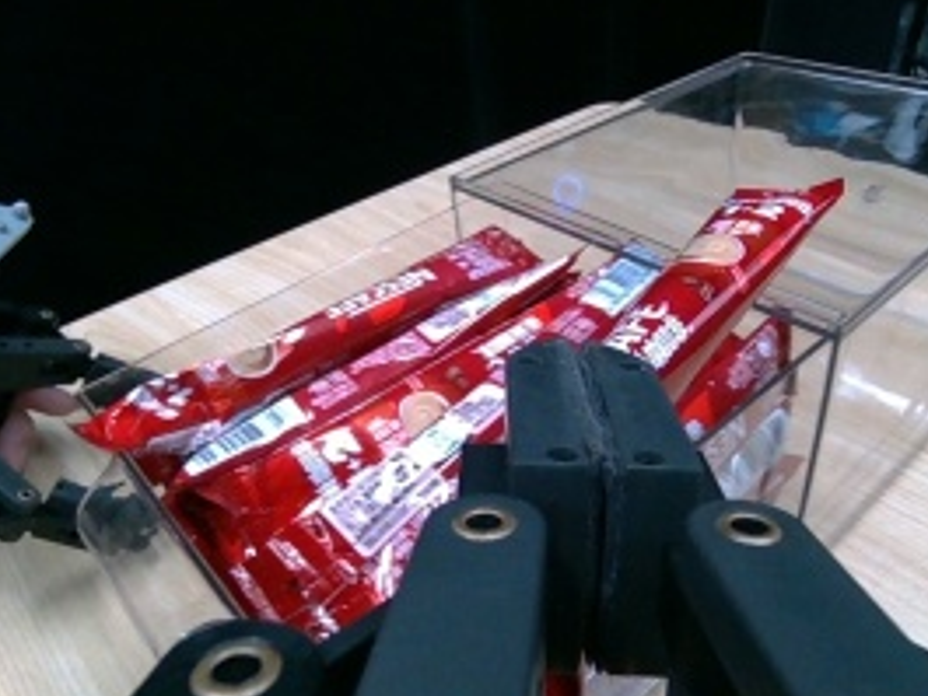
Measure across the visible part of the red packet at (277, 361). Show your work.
Physical size ~ 14.5 cm
Edges: (106, 447), (519, 241)
Size in pixels = sqrt((519 - 106)**2 + (447 - 241)**2) = 462 px
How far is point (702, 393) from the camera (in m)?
0.194
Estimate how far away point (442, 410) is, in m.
0.188
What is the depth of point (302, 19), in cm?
113.4
